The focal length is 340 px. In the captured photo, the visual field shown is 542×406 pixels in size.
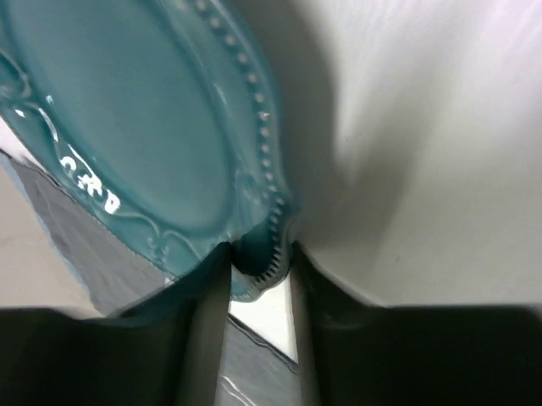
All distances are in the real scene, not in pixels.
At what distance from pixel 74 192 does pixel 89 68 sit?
0.284ft

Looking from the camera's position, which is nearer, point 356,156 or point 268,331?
point 356,156

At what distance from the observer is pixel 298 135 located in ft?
0.36

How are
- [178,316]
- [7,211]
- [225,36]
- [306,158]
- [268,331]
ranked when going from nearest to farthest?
[178,316] < [225,36] < [306,158] < [268,331] < [7,211]

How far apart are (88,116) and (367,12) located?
0.14m

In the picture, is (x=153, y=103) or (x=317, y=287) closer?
(x=317, y=287)

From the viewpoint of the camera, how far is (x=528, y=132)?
0.07 metres

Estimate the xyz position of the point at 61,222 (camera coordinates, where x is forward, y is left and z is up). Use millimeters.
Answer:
(351, 224, -18)

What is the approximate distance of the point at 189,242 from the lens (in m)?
0.18

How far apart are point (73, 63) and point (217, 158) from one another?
7.9 centimetres

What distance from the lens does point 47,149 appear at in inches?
7.30

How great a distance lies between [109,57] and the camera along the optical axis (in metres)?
0.13

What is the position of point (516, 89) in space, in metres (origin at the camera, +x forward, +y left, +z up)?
(0.070, -0.052, 0.025)

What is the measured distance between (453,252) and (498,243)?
1.3cm

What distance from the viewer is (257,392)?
0.34m

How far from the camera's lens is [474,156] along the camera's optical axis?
8.3cm

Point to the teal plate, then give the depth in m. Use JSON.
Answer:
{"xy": [127, 127], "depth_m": 0.150}

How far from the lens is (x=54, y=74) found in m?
0.15
